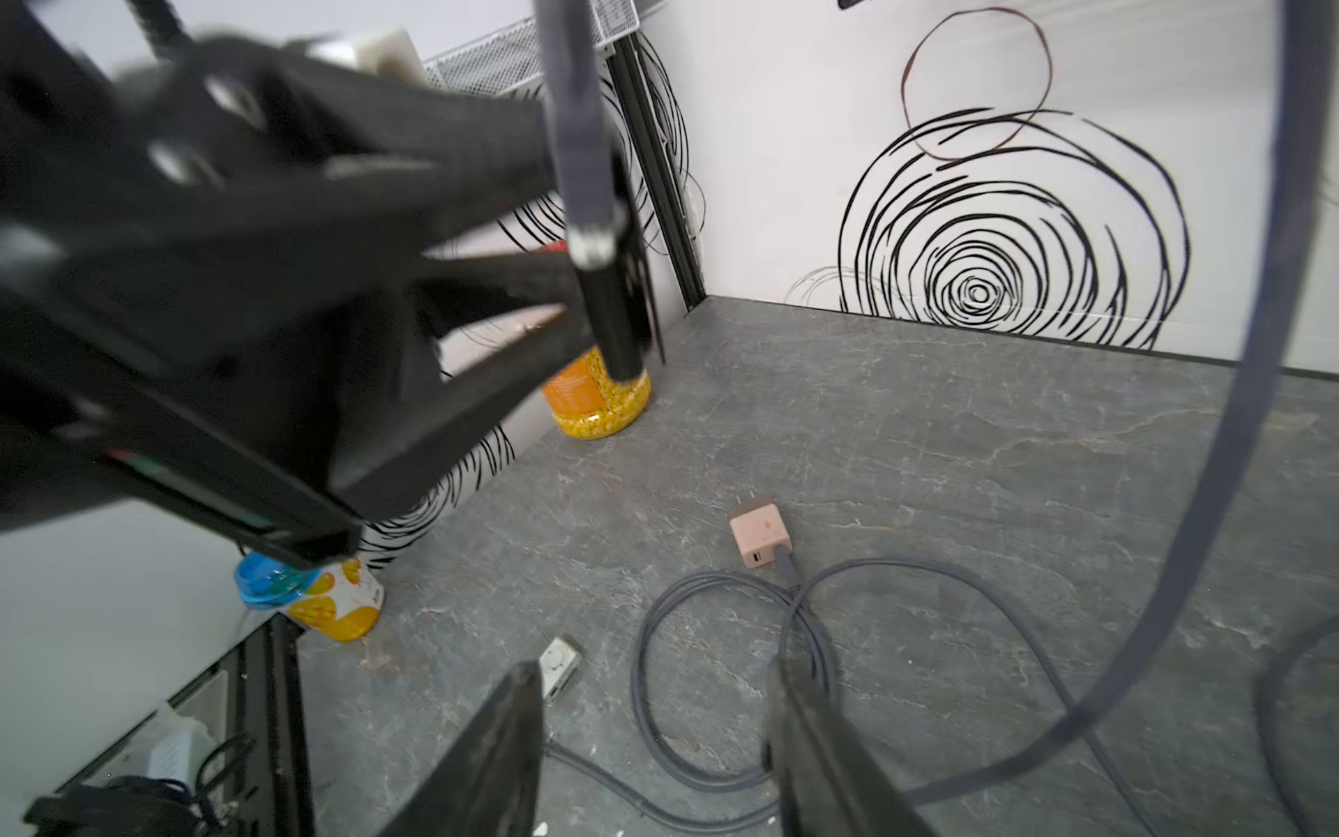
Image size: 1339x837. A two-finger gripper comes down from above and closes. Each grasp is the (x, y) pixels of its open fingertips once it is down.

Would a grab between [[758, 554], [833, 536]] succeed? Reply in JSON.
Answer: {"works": false, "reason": "finger_hits_object"}

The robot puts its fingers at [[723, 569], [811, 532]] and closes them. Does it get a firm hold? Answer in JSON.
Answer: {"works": true}

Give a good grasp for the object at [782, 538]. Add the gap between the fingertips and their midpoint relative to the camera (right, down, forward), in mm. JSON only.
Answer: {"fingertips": [[729, 561], [801, 538]], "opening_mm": 61, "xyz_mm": [90, 102, 385]}

